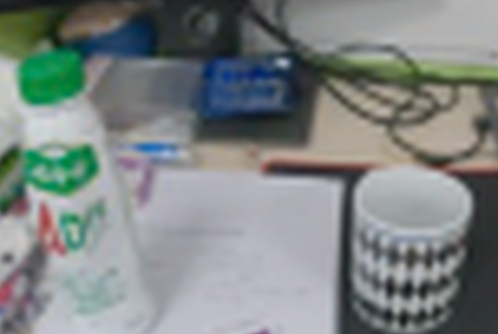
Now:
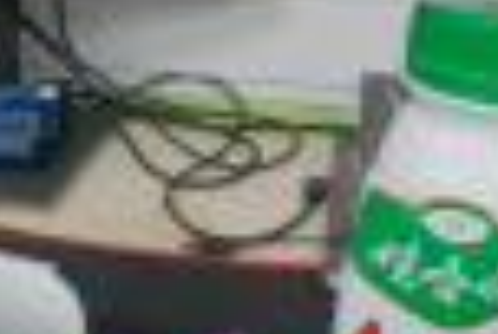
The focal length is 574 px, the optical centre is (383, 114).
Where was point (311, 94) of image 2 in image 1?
[460, 57]
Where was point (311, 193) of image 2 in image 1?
[479, 126]
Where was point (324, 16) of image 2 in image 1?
[471, 2]
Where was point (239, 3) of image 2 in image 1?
out of view
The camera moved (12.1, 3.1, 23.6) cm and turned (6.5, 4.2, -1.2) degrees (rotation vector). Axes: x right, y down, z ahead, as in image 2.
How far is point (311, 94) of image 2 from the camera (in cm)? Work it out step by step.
Match in image 1: (460, 57)
Lens distortion: small
Corrected for the turn = (460, 57) rotated by (-6.5, -4.2, 1.2) degrees = (418, 124)
Parallax in x = 418 - 311 = 107 px
Pixels from centre = 418 - 383 = 35 px
Depth = (focal length * move right - pixels from centre * move ahead) / parallax = (574 * 12.1 - 35 * 23.6) / 107 = (6945.4 - 826) / 107 = 6119.4 / 107 = 57.2 cm
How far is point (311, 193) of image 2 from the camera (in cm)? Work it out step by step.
Match in image 1: (479, 126)
Lens distortion: small
Corrected for the turn = (479, 126) rotated by (-6.5, -4.2, 1.2) degrees = (436, 193)
Parallax in x = 436 - 311 = 125 px
Pixels from centre = 436 - 383 = 53 px
Depth = (focal length * move right - pixels from centre * move ahead) / parallax = (574 * 12.1 - 53 * 23.6) / 125 = (6945.4 - 1250.8) / 125 = 5694.6 / 125 = 45.6 cm
